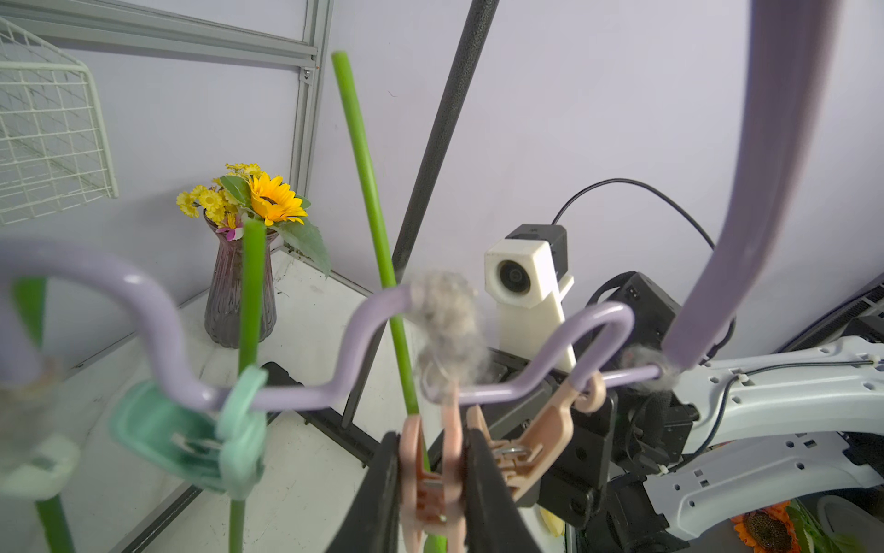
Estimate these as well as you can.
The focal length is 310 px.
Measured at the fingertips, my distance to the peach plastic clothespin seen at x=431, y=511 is 0.6 inches.
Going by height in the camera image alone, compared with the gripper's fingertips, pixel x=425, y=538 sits lower.
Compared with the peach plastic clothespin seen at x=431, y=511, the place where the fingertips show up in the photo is higher.
